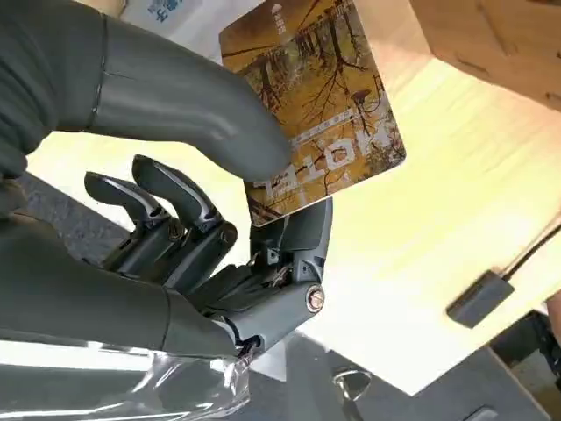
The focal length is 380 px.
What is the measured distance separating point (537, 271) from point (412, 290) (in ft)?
0.591

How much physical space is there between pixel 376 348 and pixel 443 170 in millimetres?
228

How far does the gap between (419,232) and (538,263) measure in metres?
0.203

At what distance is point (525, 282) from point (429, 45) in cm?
34.8

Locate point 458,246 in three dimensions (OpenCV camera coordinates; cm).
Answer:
(17.5, 3.6, 36.8)

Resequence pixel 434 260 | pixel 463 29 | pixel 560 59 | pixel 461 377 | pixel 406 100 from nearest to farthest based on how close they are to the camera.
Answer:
pixel 560 59, pixel 463 29, pixel 406 100, pixel 434 260, pixel 461 377

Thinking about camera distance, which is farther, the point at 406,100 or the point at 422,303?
the point at 422,303

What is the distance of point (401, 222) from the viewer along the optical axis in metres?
0.322

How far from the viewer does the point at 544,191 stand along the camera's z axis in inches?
14.25

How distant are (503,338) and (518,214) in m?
2.373

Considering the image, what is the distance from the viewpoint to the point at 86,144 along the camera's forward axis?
208 millimetres

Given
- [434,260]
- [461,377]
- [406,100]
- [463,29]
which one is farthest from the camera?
[461,377]

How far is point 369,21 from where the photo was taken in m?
0.220

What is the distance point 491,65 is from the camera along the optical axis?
0.191m

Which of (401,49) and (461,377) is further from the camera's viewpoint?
(461,377)

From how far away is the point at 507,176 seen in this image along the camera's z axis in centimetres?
33.2

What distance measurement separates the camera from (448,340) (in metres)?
0.467

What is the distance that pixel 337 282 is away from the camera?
0.340 m

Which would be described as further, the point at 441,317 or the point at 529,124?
the point at 441,317

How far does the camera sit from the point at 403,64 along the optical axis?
0.241 metres

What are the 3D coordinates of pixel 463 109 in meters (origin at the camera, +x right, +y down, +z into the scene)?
(0.134, -0.074, 0.275)

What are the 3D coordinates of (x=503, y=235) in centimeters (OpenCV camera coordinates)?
(22.9, 2.6, 38.1)

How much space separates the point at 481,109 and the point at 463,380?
2.698 metres
